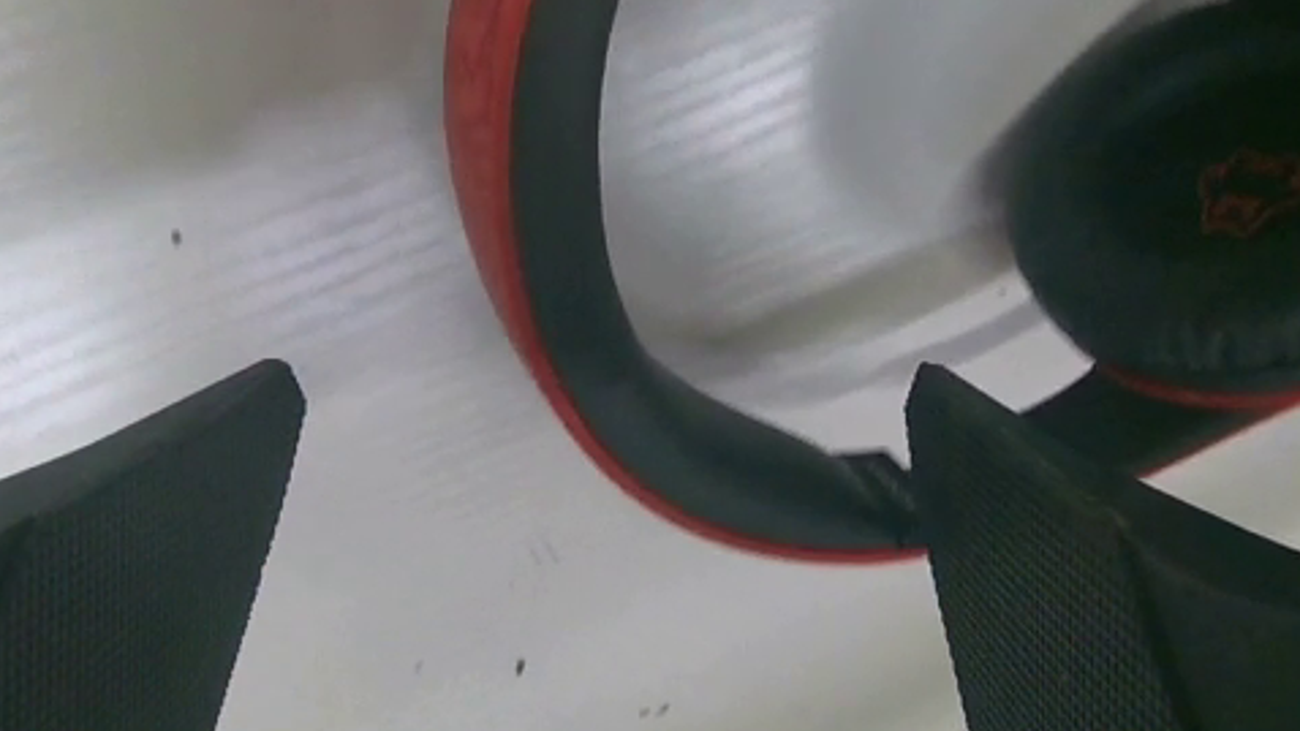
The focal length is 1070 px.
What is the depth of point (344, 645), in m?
0.231
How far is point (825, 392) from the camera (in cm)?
25.1
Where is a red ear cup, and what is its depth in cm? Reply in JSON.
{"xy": [1257, 197], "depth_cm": 18.7}
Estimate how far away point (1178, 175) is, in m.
0.197
